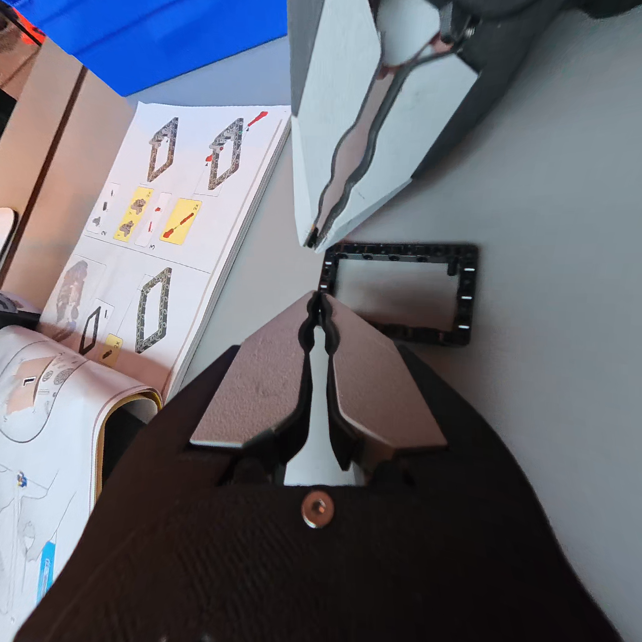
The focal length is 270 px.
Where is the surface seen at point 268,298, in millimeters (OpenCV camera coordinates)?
(-38, -16, 192)

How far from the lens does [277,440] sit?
6.8cm

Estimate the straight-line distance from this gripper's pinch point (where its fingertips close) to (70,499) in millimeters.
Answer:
198

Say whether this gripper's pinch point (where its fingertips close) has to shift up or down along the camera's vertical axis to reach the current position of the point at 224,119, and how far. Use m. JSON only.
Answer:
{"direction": "up", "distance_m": 0.168}

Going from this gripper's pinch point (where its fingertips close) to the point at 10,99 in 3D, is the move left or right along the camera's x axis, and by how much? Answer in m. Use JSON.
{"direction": "left", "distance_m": 1.574}

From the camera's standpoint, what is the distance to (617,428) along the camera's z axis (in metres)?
0.12

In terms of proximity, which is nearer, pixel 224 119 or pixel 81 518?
pixel 81 518

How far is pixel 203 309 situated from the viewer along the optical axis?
200 millimetres

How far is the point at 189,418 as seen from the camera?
7.1cm

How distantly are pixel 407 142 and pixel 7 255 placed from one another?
0.47 m

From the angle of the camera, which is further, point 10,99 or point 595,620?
point 10,99

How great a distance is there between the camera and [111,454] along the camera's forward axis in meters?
0.20

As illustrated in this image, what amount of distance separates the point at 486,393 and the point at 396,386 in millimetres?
84

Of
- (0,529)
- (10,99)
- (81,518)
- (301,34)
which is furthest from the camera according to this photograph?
(10,99)

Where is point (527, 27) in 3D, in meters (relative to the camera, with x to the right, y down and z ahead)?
(0.073, -0.104, 0.095)

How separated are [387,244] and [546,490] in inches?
5.62

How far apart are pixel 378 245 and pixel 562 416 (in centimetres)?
12.4

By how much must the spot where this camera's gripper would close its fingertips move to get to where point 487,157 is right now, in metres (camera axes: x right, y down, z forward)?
(0.100, -0.083, 0.010)

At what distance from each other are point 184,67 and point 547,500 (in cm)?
45.2

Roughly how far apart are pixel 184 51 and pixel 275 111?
0.14 metres

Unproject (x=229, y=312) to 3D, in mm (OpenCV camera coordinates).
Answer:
(-68, -6, 200)

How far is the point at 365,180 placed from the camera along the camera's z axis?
0.423 ft

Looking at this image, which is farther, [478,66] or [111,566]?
[478,66]

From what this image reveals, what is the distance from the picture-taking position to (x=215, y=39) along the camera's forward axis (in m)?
0.26

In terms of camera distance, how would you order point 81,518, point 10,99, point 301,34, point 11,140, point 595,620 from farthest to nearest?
point 10,99 > point 11,140 > point 81,518 > point 301,34 > point 595,620

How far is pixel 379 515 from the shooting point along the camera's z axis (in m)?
0.05

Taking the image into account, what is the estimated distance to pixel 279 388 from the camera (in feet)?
0.26
